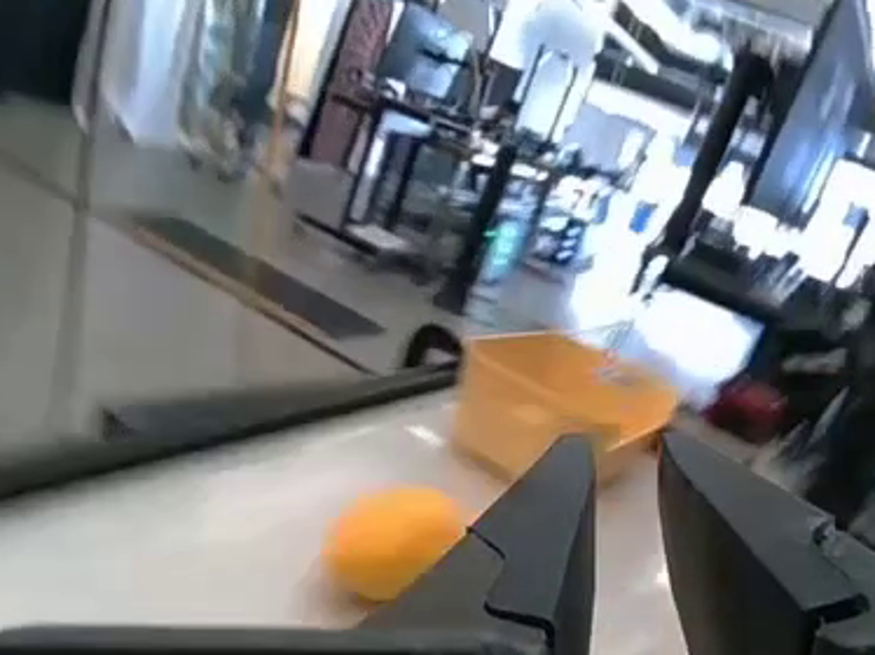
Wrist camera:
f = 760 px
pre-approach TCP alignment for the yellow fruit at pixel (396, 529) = 9 centimetres to the left / 16 centimetres down.
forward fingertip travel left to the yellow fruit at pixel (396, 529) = 22 centimetres.
